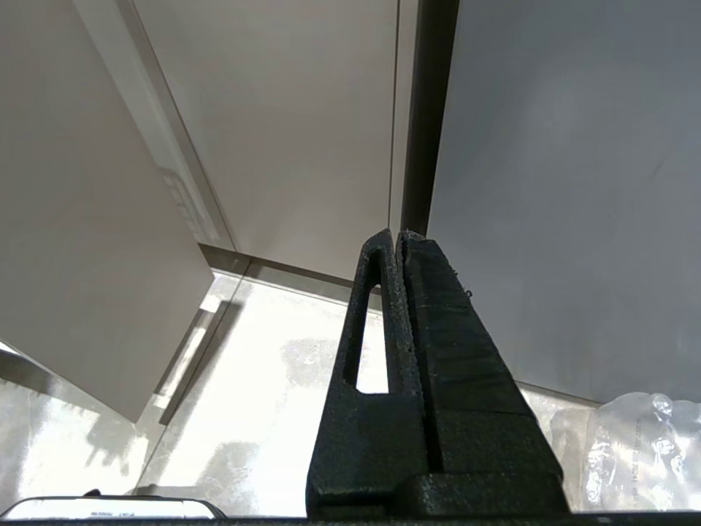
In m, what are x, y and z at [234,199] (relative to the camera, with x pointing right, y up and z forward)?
(-0.202, 0.109, 0.817)

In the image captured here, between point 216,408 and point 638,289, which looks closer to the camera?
point 638,289

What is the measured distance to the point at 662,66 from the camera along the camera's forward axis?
34.1 cm

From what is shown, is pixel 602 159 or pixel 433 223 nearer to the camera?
pixel 602 159

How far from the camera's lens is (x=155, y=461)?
86.6 cm

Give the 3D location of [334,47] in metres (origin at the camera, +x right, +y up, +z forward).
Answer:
(-0.018, 0.231, 0.503)

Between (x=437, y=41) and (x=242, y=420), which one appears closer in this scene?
(x=437, y=41)

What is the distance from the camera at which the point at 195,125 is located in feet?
2.235

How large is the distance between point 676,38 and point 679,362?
52.9 centimetres

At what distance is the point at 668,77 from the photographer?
1.139ft

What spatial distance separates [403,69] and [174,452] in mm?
771

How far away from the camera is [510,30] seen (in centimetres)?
35.6

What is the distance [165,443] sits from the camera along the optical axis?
2.889 ft

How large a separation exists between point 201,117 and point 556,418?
31.74 inches

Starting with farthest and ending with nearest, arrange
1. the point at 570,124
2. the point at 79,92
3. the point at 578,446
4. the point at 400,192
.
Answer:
the point at 578,446, the point at 400,192, the point at 79,92, the point at 570,124

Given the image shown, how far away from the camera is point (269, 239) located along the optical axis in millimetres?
898

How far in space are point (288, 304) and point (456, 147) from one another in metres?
0.619

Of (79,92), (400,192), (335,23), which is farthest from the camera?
(400,192)

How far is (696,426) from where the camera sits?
28.48 inches

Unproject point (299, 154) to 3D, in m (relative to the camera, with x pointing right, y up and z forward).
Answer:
(-0.072, 0.153, 0.664)

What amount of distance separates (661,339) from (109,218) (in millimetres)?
784

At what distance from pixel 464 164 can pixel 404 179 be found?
17.1 centimetres

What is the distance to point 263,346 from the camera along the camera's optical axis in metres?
0.958
